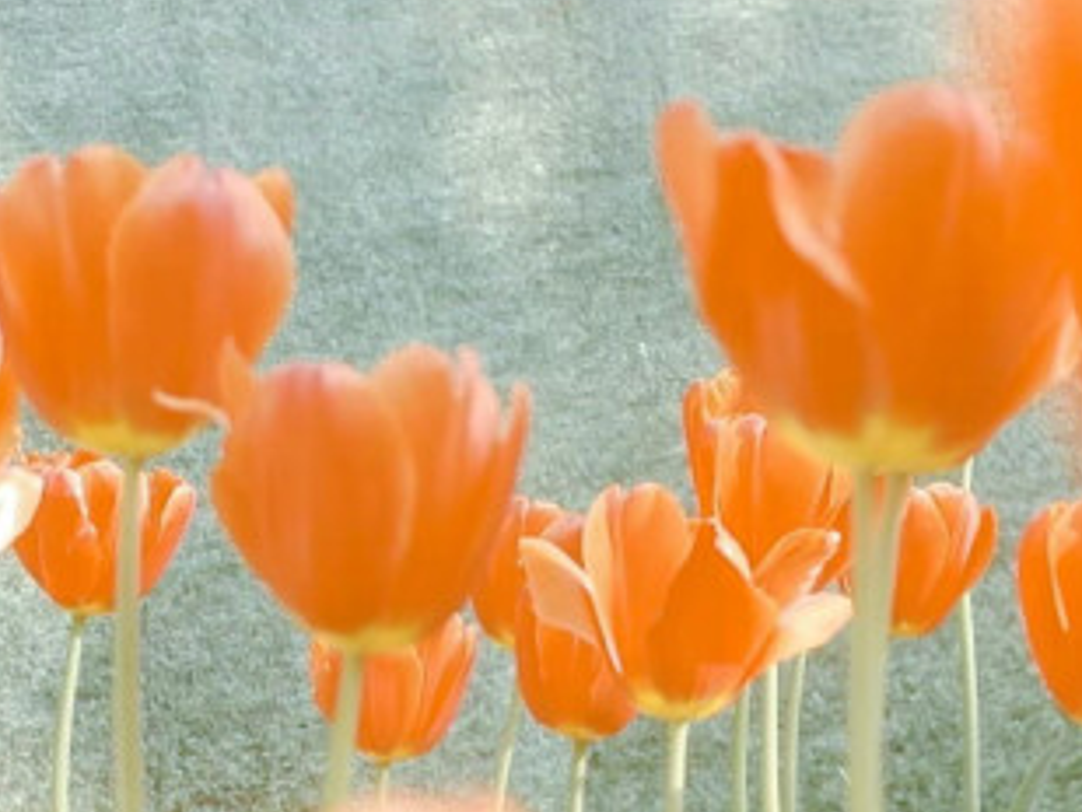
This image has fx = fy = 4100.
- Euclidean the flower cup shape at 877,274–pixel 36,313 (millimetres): 171
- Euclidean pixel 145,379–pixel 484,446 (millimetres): 67
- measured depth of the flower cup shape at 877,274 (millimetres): 682
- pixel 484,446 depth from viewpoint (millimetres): 737
